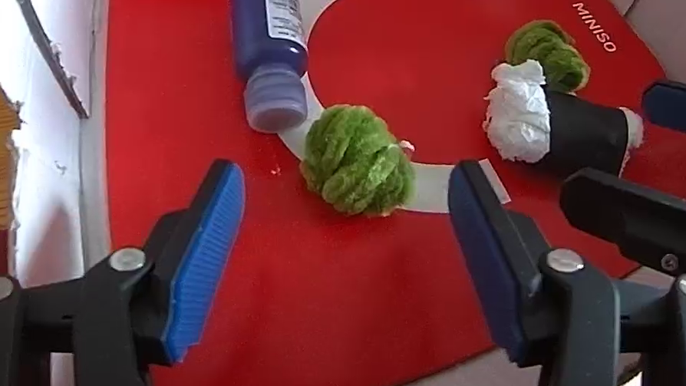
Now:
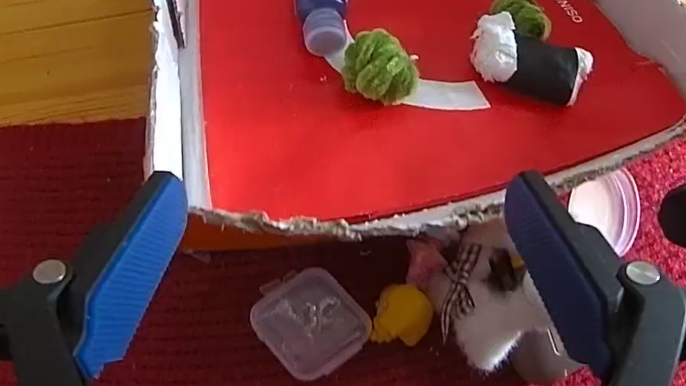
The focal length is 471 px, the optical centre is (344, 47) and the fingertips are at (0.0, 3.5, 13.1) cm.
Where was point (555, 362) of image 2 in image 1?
out of view
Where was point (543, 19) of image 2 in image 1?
[580, 65]
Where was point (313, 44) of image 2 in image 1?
[260, 121]
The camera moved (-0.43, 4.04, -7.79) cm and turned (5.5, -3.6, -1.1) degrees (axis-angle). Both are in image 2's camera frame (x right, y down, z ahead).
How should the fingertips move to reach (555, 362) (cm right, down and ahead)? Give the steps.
In image 1: out of view, so can't triangulate
Depth: about 12.3 cm
Right of the camera: about 7.2 cm
Down from the camera: about 10.8 cm
From the fingertips = (right, down, depth) - fingertips = (7.2, 10.8, 12.3) - (0.0, 3.5, 13.1) = (7.2, 7.3, -0.8) cm
Between the fingers? no
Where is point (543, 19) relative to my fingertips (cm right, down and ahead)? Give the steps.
In image 1: (580, 65)
Lens distortion: large, but it mostly cancels out here
Without the rotation = (580, 65) rotated by (-5.5, 3.6, 1.1) degrees = (620, 117)
Parallax in y = 117 - 19 = 98 px
Pixels from centre = 117 - 47 = 70 px
Depth = (focal length * move down - pixels from centre * move ahead) / parallax = (471 * 4.04 - 70 * (-7.79)) / 98 = (1902.84 - (-545.3)) / 98 = 2448.14 / 98 = 25.0 cm
Right of the camera: about 11.3 cm
Down from the camera: about -1.6 cm
From the fingertips = (right, down, depth) - fingertips = (11.3, -1.6, 25.0) - (0.0, 3.5, 13.1) = (11.3, -5.1, 11.9) cm
Between the fingers? no
